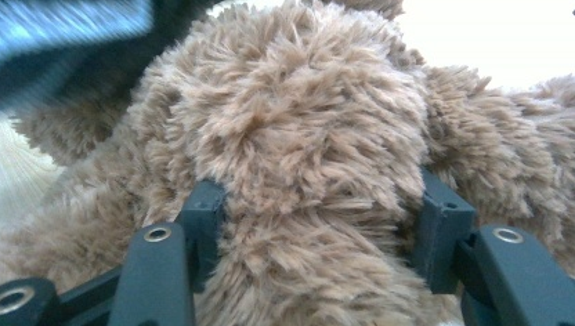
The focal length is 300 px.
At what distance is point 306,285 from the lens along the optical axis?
68 mm

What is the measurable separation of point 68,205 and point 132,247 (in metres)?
0.06

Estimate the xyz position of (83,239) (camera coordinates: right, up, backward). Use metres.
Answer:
(-0.066, -0.025, -0.096)

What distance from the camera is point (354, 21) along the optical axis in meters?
0.09

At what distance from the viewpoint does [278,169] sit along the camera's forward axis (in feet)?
0.25

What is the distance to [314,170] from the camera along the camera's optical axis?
0.244ft

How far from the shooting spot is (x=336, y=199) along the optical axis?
0.244ft

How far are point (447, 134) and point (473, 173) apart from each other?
13 mm

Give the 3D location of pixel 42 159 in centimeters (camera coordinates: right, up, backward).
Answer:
(-23.5, 0.3, -28.5)

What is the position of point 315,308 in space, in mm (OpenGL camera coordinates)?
(6, -33, -68)

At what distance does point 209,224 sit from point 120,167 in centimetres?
5.4

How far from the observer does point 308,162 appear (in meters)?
0.07

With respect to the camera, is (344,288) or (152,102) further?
(152,102)

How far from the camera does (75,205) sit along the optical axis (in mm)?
101

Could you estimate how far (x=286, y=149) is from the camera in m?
0.08

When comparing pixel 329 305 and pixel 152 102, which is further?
pixel 152 102

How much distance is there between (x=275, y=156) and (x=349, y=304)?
3.9cm

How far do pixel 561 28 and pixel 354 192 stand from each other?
12.04 inches

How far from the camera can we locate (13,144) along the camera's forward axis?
0.32 meters

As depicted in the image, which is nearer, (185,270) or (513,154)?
(185,270)
